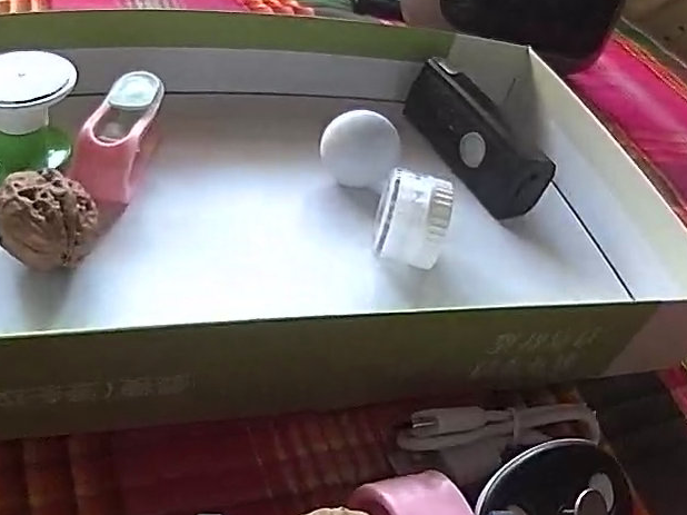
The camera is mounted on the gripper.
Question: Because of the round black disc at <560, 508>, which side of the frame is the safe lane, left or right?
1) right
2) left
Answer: 2)

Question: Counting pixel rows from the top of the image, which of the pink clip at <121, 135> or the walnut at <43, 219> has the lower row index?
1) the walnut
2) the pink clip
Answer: 2)

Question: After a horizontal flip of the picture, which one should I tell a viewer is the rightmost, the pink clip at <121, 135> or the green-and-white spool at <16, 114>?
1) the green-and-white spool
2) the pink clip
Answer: 1)

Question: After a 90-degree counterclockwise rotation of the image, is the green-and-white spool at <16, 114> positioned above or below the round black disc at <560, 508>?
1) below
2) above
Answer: 1)

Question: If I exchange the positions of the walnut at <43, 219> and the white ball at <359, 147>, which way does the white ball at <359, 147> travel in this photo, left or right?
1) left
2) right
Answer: 1)

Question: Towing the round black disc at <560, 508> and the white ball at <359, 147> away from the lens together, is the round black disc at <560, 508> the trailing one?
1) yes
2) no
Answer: 1)

